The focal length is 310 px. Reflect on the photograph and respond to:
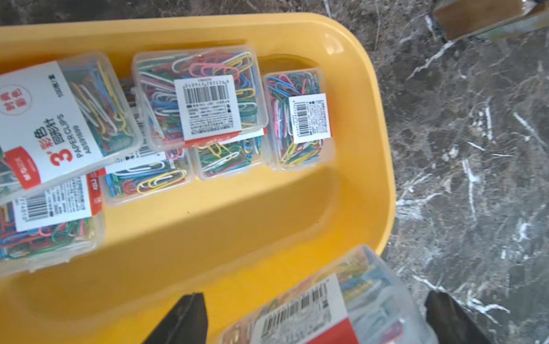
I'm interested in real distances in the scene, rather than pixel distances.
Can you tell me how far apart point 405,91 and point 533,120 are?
23.3cm

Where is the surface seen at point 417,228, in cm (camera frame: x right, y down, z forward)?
(14.9, 5.4, 30.8)

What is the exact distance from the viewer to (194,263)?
9.07 inches

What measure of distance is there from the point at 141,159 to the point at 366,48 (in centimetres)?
21.0

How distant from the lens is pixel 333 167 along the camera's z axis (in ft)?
0.851

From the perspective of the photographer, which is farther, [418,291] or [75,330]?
[418,291]

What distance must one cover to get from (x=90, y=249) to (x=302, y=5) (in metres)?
0.222

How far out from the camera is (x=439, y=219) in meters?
0.319

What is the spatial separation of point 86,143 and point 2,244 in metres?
0.068

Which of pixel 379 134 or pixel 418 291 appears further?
pixel 418 291

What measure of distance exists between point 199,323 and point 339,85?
176 millimetres

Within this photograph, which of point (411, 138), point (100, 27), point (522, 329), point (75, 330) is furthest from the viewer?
point (522, 329)

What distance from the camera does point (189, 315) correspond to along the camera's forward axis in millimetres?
95

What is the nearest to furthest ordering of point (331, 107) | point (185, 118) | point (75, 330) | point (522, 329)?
point (185, 118) → point (75, 330) → point (331, 107) → point (522, 329)

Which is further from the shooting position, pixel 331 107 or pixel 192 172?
pixel 331 107

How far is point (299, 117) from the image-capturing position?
221 mm

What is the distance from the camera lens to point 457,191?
32.7cm

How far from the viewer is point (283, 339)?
87mm

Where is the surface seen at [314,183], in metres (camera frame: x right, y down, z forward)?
(0.035, 0.008, 0.258)

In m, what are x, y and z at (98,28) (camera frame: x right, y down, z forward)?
(-0.080, -0.062, 0.145)

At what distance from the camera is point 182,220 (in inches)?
8.87

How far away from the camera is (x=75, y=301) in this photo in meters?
0.208

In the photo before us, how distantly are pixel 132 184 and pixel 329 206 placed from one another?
147 millimetres
